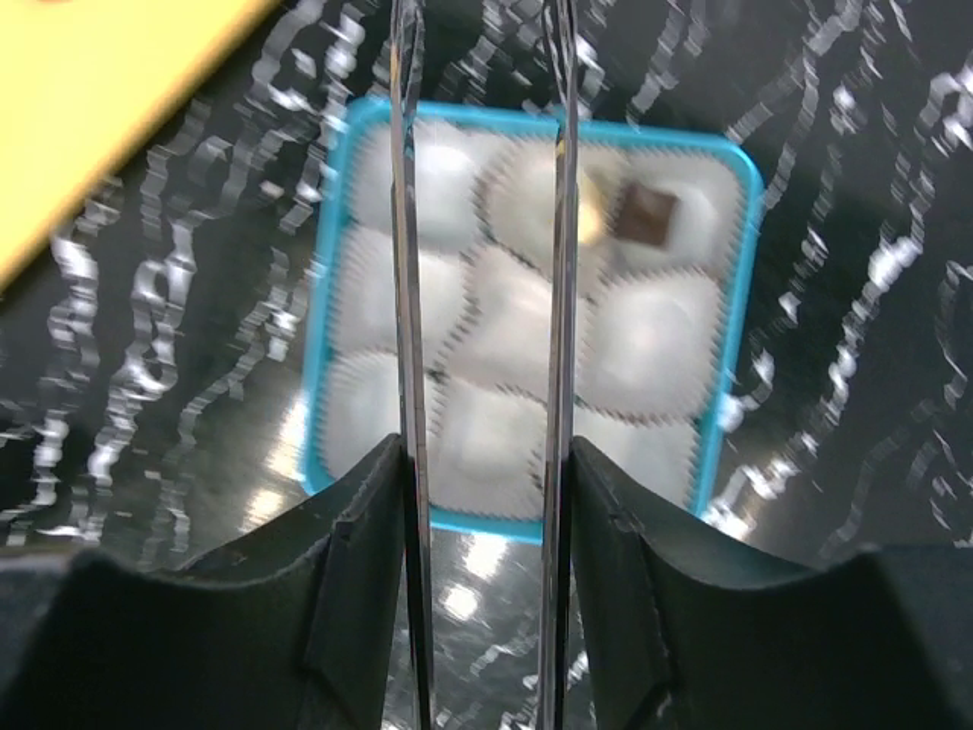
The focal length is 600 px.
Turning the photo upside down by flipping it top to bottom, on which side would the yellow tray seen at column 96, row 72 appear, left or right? Left.
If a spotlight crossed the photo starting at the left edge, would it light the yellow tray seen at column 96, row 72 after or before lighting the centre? Before.
